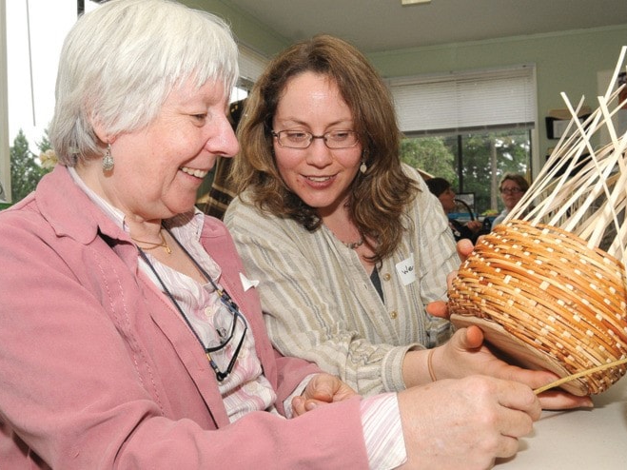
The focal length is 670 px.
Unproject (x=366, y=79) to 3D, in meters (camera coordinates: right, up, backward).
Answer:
(0.12, 0.36, -1.54)

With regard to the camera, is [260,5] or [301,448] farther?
[260,5]

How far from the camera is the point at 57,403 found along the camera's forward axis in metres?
0.73

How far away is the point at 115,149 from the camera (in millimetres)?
1029

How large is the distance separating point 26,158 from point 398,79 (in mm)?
5292

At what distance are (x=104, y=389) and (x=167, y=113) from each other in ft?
1.50

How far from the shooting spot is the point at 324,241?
158cm

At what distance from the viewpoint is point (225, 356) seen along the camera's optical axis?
1.13 metres

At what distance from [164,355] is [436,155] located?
7.14 metres

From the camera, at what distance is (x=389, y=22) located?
6.75 metres

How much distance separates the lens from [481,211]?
7698mm

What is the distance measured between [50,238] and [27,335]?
0.56ft

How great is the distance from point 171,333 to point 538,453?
0.52 meters

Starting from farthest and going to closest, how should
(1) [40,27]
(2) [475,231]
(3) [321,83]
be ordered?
(2) [475,231], (1) [40,27], (3) [321,83]

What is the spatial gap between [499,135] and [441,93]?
83 cm

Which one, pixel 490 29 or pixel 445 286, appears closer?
pixel 445 286

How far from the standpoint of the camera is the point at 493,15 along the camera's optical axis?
6665 mm

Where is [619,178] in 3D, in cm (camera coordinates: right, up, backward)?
(36, 7, -79)

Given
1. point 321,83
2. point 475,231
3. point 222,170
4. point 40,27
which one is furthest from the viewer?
point 475,231

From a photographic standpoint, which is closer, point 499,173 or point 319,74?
point 319,74

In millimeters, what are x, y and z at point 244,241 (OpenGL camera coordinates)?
(-150, -13, -1441)

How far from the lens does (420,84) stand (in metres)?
7.92

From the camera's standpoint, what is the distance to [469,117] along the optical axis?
25.3 feet
